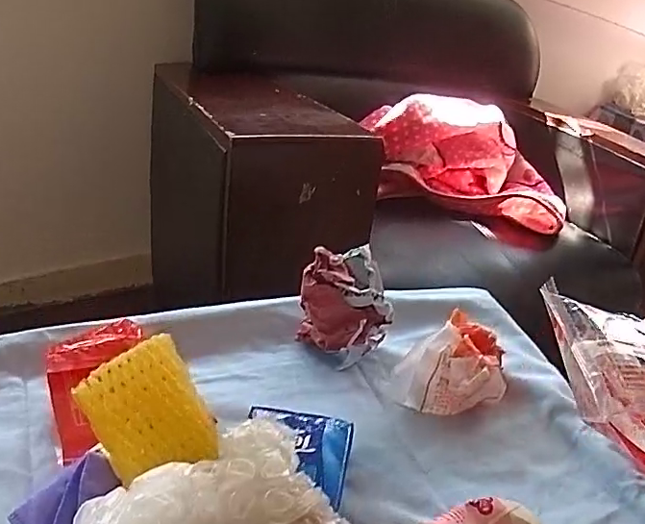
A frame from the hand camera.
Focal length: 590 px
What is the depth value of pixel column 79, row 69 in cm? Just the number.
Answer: 112
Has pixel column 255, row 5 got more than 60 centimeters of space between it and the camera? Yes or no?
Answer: yes
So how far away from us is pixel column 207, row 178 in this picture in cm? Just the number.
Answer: 70
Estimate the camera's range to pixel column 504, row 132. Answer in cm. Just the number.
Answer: 106
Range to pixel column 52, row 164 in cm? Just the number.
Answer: 119
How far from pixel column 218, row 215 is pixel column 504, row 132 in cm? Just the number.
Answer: 63
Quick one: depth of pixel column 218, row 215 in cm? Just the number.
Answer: 66
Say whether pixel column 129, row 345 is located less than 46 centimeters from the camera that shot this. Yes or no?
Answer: yes
